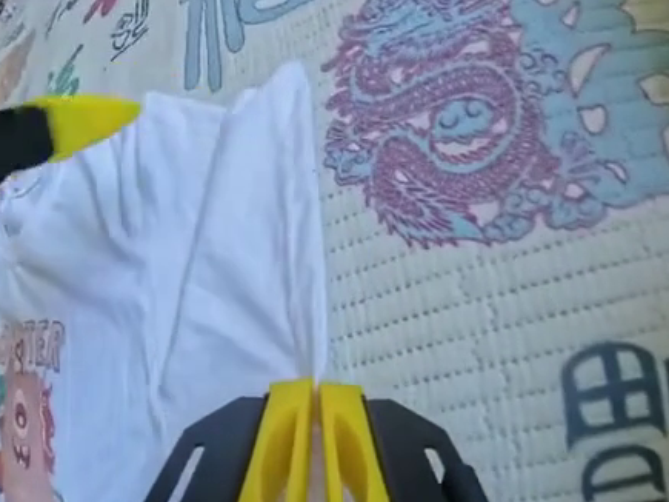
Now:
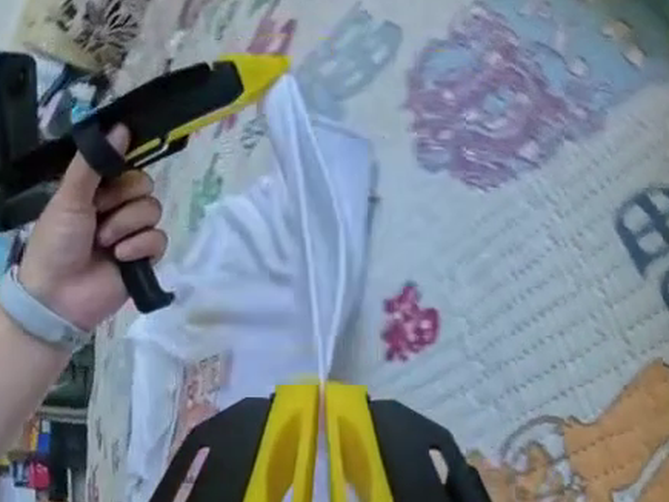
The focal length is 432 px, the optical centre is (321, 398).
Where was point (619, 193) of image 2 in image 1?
[582, 330]
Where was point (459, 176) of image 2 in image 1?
[377, 206]
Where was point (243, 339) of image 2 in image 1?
[76, 314]
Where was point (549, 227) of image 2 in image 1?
[479, 337]
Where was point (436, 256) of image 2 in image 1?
[322, 310]
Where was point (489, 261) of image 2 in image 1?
[390, 348]
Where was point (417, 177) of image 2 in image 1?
[321, 183]
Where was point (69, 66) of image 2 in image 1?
out of view
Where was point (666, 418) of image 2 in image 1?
out of view
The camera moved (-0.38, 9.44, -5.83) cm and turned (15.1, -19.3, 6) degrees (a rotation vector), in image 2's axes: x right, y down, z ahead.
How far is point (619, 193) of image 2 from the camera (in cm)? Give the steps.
Match in image 1: (582, 330)
Lens distortion: too large to triangulate
Depth ≈ 16.7 cm
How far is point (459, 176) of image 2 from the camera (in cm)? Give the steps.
Match in image 1: (377, 206)
Lens distortion: too large to triangulate
Depth ≈ 24.0 cm
